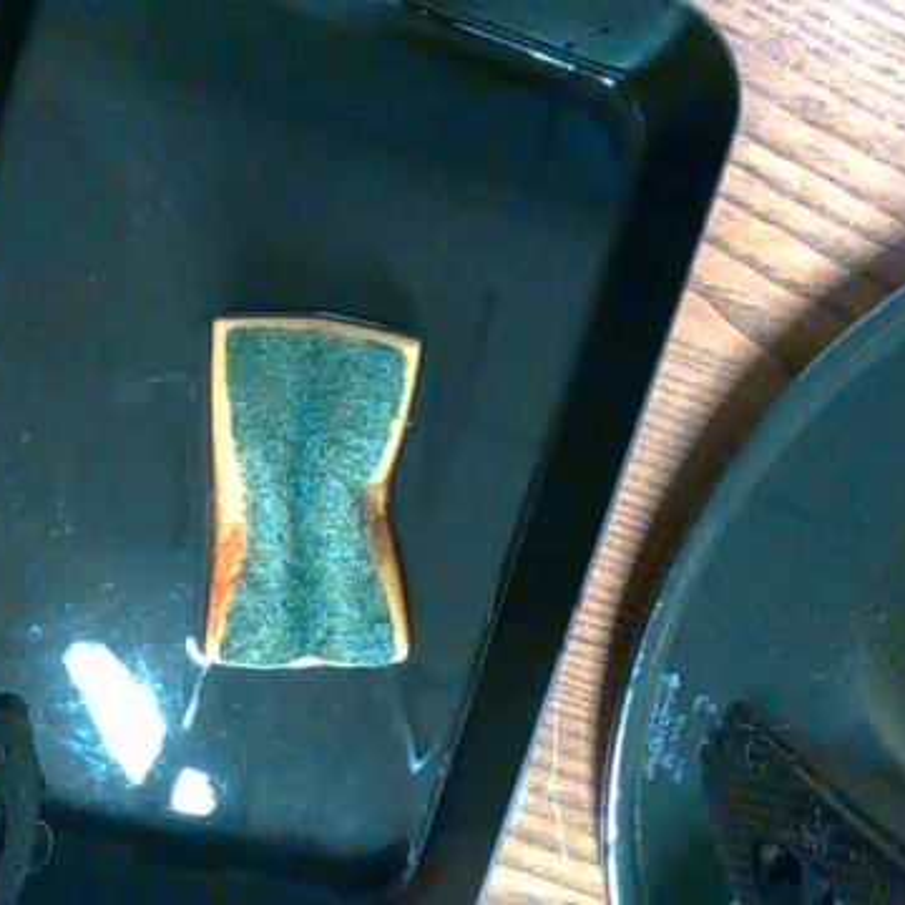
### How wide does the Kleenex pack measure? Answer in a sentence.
No Kleenex pack in view, so I can't say.

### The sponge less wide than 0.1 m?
yep

